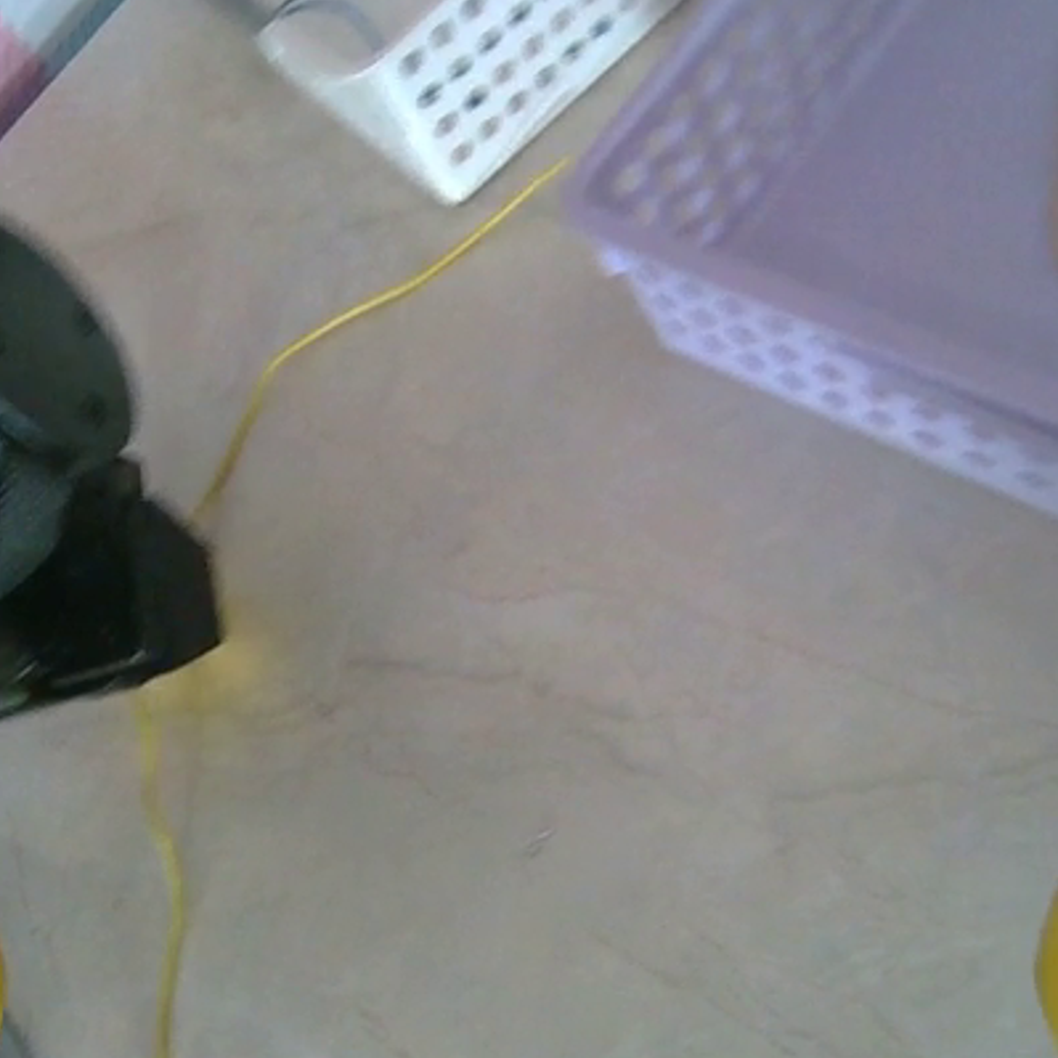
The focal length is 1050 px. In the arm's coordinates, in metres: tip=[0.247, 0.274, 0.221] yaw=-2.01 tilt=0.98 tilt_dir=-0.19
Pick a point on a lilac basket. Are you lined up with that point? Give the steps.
Lilac basket: pixel (815, 197)
Spot straight below the gripper: (793, 1028)
Error right in the image ≈ 0.042 m
Error up in the image ≈ 0.263 m
Image right, in the arm's axes = (cos(yaw), sin(yaw)) = (cos(-2.01), sin(-2.01)) = (-0.425, -0.905)
Image up, in the arm's axes = (-sin(yaw), cos(yaw)) = (0.905, -0.425)
Move = error right × image right + error up × image up = 0.042 × (-0.425, -0.905) + 0.263 × (0.905, -0.425) = (0.220, -0.150) m
Target = tip + move = (0.247, 0.274) + (0.220, -0.150) = (0.467, 0.124) m
Length of the move = √(0.220² + (-0.150)²) = 0.266 m
Lined up (within 0.02 m)? 0.266 ≥ 0.02, so no
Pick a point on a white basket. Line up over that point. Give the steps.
White basket: pixel (444, 25)
Spot straight below the gripper: (793, 1028)
Error right in the image ≈ -0.070 m
Error up in the image ≈ 0.318 m
Image right, in the arm's axes = (cos(yaw), sin(yaw)) = (cos(-2.01), sin(-2.01)) = (-0.425, -0.905)
Image up, in the arm's axes = (-sin(yaw), cos(yaw)) = (0.905, -0.425)
Move = error right × image right + error up × image up = -0.070 × (-0.425, -0.905) + 0.318 × (0.905, -0.425) = (0.318, -0.072) m
Target = tip + move = (0.247, 0.274) + (0.318, -0.072) = (0.565, 0.202) m
Length of the move = √(0.318² + (-0.072)²) = 0.326 m
Lined up before the move (within 0.02 m)? 0.326 ≥ 0.02, so no
